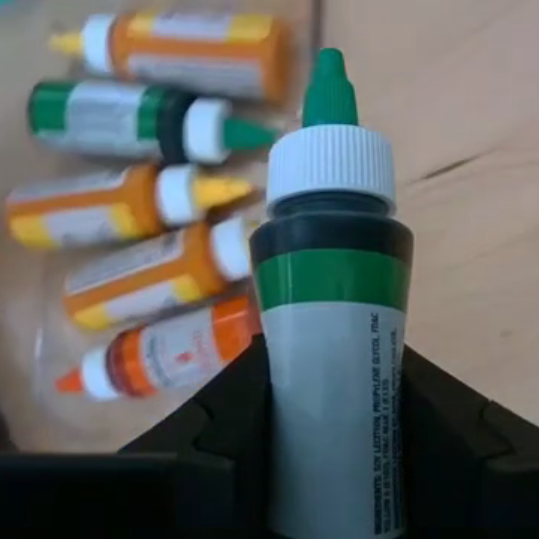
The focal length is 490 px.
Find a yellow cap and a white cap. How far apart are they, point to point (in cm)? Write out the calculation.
Yellow cap: pixel (217, 189), depth ≈ 22.4 cm
White cap: pixel (327, 157), depth ≈ 9.1 cm
Difference across the image ≈ 4.1 cm
Depth difference = 22.4 - 9.1 = 13.3 cm
Total distance = √(difference across the image² + depth difference²) = √(4.1² + 13.3²) = 13.9 cm
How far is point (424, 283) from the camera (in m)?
0.23
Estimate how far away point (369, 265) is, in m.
0.09
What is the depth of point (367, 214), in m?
0.09
